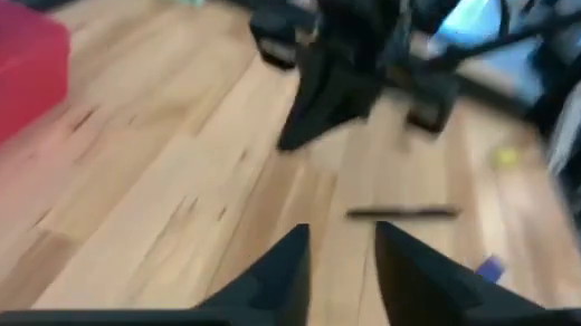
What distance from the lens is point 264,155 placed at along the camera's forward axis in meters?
0.390

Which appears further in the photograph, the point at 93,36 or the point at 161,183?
the point at 93,36

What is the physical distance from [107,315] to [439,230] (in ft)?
1.293

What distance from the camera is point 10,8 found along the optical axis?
344 millimetres

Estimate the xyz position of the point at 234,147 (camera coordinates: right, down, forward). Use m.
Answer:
(-0.059, -0.016, 0.387)

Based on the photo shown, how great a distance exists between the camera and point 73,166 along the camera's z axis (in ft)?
1.043

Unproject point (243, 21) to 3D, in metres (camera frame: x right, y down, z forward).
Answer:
(-0.074, -0.223, 0.584)

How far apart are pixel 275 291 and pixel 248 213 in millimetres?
272

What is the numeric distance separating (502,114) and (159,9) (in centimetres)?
58.2

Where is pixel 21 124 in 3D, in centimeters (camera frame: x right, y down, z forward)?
(-23.6, -3.4, 32.9)

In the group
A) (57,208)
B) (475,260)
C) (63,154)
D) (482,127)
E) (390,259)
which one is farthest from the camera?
(482,127)

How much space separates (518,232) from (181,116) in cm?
41.2

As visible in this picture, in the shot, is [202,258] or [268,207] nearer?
[202,258]

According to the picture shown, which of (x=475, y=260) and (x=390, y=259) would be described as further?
(x=475, y=260)

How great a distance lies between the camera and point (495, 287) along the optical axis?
0.064 m

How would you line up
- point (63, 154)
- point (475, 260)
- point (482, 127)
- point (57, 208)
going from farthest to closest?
point (482, 127) > point (475, 260) > point (63, 154) > point (57, 208)

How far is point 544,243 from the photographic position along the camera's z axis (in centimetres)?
41.3

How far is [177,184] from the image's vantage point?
33.4 cm

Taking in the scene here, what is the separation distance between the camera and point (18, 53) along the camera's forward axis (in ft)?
1.216

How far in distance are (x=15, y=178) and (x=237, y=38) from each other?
34.5 cm

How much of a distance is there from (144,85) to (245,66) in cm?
13.9

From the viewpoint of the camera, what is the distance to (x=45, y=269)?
25.4 cm

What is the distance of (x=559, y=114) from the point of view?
574mm
